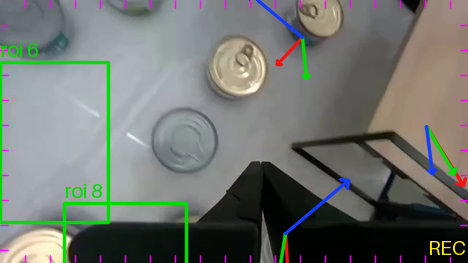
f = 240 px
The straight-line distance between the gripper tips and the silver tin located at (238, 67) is 25.0 centimeters.
